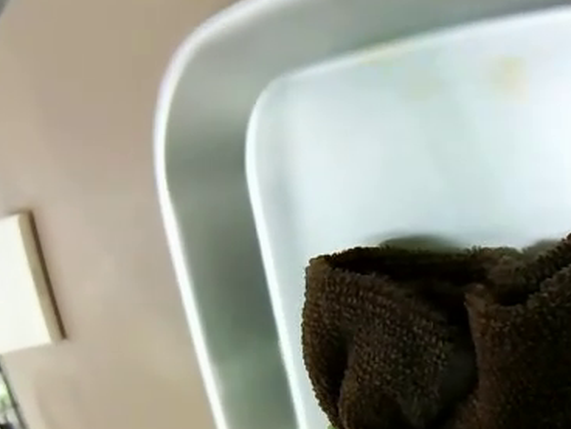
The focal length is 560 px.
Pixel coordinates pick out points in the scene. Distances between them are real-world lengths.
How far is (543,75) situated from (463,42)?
0.02m

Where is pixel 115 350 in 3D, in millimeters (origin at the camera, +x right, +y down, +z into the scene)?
(-109, 83, 341)

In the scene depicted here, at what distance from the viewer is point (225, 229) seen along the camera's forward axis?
183 mm

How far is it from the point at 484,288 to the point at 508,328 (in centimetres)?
1.1

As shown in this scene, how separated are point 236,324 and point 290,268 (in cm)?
2.9

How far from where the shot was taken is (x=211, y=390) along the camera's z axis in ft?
0.61

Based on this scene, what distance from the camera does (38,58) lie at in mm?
338

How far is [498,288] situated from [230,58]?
9.2 cm

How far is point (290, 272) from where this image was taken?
0.18 m

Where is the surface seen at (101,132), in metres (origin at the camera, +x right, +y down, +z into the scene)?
(-0.094, -0.043, 0.278)

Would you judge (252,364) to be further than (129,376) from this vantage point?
No

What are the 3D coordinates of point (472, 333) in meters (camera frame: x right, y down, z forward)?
(0.037, 0.023, 0.105)

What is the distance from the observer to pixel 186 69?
0.15 m

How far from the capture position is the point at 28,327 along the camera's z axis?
433 mm

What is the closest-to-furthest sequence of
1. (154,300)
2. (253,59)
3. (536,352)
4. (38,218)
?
(536,352) → (253,59) → (154,300) → (38,218)

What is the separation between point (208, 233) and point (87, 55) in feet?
0.49

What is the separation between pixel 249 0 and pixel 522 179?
0.244 feet

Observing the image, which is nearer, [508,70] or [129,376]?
[508,70]

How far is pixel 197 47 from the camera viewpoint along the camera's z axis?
145mm

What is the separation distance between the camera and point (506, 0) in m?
0.10

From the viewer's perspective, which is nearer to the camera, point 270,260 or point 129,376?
point 270,260

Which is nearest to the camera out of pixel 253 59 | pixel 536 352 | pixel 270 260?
pixel 536 352

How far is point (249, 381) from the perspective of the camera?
7.45 inches
